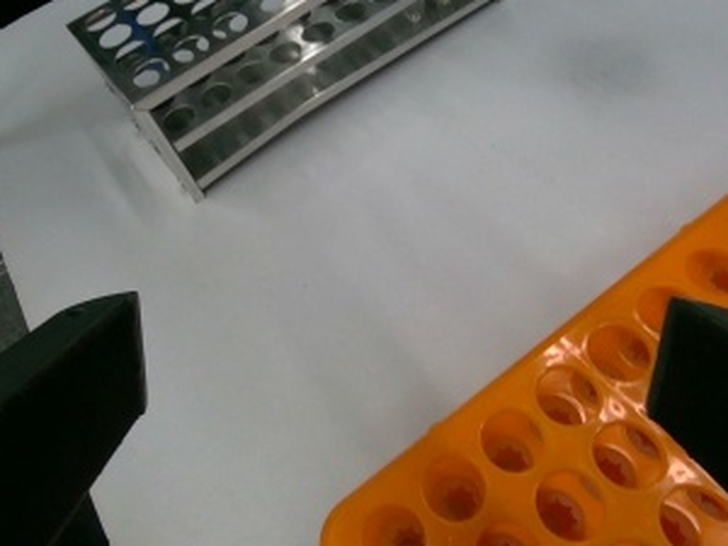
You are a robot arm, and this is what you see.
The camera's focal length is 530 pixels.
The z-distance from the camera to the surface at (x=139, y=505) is 216 mm.
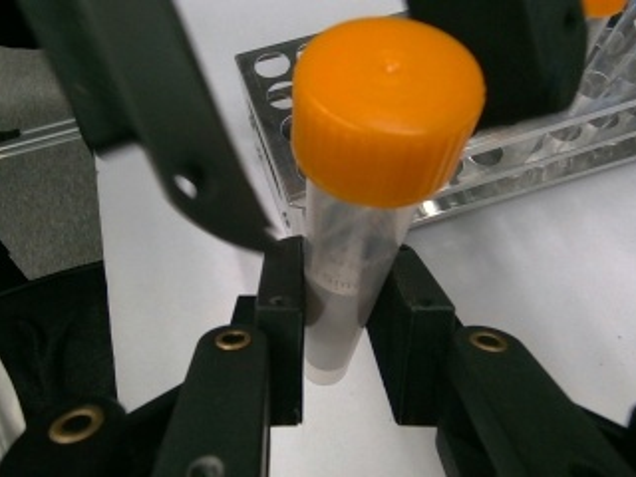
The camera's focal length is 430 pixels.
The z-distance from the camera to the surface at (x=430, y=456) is 205 mm.
